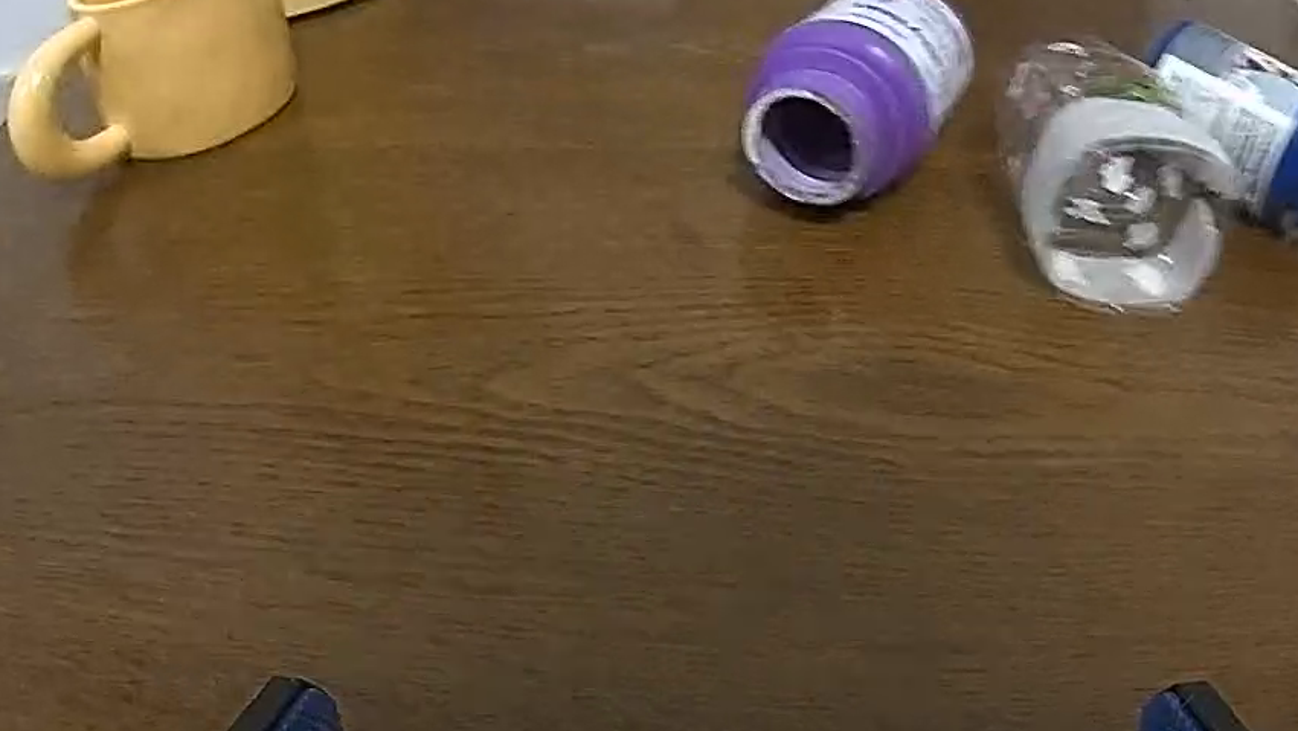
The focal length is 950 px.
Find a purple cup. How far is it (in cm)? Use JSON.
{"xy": [859, 109], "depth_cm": 27.9}
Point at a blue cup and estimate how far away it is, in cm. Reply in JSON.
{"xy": [1271, 132], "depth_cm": 30.0}
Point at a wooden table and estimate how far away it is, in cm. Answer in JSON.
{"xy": [592, 513], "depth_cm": 22.3}
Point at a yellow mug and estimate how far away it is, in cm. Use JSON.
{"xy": [173, 55], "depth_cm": 30.4}
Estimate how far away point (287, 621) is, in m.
0.196
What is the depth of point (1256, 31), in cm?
51.7
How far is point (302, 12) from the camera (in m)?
0.432
